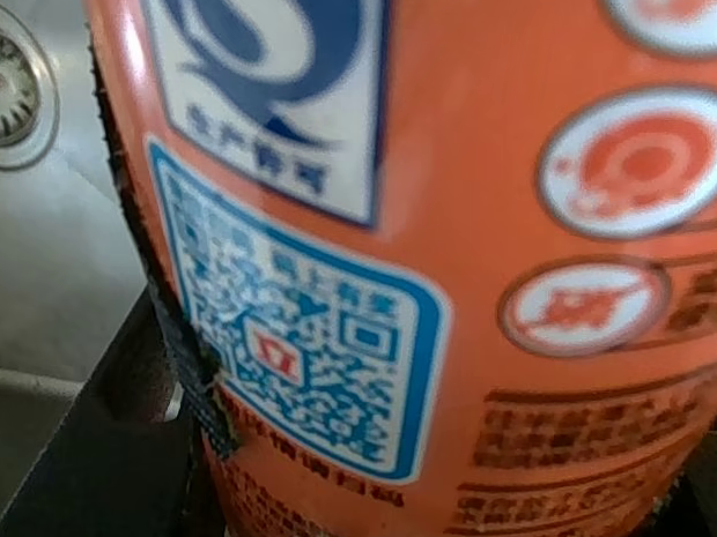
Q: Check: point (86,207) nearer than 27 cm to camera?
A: No.
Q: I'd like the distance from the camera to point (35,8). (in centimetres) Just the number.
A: 44.4
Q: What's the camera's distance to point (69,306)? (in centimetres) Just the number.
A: 53.8
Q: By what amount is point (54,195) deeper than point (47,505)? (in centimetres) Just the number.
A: 43.1
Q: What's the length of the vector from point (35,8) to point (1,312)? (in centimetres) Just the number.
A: 23.6
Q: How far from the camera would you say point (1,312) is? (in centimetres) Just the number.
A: 56.0
